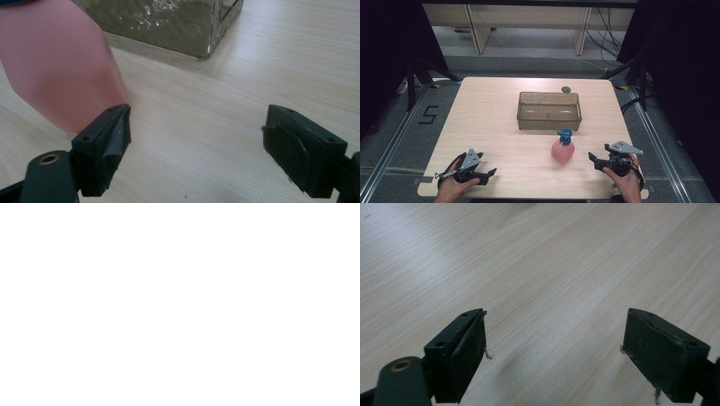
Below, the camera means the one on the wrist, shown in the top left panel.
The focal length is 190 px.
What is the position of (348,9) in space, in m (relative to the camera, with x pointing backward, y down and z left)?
(-0.275, -0.137, -0.252)

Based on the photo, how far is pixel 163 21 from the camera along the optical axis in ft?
0.698

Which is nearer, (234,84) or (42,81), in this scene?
(42,81)

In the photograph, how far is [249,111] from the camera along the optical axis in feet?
0.594

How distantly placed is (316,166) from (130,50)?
0.240 m

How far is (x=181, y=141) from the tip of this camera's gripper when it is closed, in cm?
6.3

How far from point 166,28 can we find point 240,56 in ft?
0.323

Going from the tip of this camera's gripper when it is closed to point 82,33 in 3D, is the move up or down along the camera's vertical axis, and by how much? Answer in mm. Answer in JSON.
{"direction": "up", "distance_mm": 52}

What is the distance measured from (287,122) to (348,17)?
11.73 inches

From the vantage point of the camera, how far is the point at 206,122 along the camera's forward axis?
0.177 meters

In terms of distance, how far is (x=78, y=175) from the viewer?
0.215 ft

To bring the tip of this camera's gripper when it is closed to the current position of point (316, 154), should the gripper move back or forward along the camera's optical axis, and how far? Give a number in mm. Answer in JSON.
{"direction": "back", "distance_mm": 47}

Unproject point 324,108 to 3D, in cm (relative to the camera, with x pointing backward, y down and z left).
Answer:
(-17.6, 0.7, -14.0)

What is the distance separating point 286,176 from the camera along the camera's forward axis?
14.3 centimetres

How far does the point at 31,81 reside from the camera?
118 millimetres

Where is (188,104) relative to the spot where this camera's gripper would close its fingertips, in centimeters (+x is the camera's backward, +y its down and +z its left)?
(-7.9, -0.3, -0.1)

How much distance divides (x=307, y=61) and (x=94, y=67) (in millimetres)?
230

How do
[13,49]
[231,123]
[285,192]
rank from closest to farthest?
[13,49] → [285,192] → [231,123]

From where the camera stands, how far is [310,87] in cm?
19.3

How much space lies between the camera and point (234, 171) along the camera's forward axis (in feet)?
0.485

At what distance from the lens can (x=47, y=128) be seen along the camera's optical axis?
18.7 cm

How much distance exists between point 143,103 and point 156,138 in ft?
0.146

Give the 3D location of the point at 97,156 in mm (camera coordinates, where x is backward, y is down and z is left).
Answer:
(-65, 20, 29)

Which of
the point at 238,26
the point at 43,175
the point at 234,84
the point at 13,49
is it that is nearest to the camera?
the point at 43,175

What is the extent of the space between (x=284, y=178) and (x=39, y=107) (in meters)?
0.193

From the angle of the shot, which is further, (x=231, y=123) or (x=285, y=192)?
(x=231, y=123)

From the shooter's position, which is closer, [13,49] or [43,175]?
[43,175]
